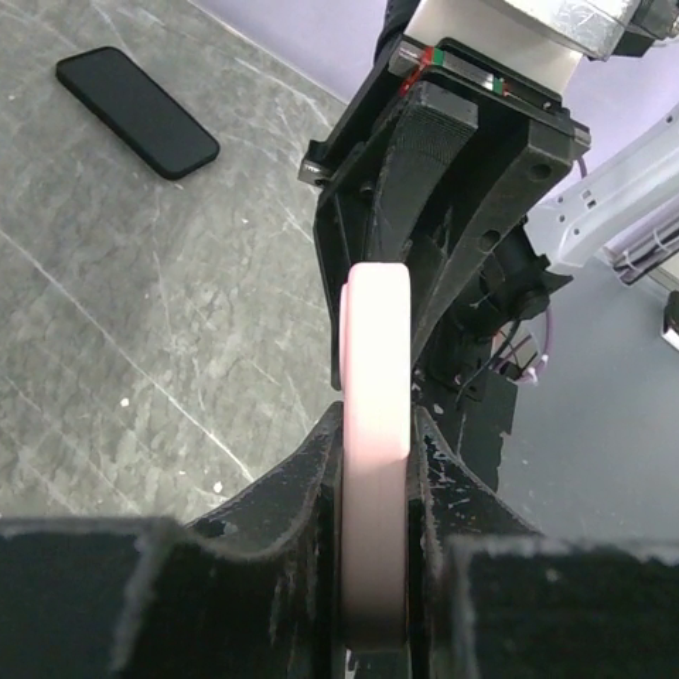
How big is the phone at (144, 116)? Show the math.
True size ~ 15.4 cm
Edge pixels: (78, 55), (199, 167)
Size in pixels = sqrt((199 - 78)**2 + (167 - 55)**2) = 165 px
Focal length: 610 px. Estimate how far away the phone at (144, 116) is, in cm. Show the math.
Depth = focal length * true size / size in pixels = 610 * 15.4 / 165 = 56.9 cm
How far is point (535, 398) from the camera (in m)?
0.70
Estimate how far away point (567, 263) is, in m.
0.56
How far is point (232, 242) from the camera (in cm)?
58.2
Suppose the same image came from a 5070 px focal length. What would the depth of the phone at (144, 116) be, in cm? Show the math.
Depth = focal length * true size / size in pixels = 5070 * 15.4 / 165 = 473.2 cm
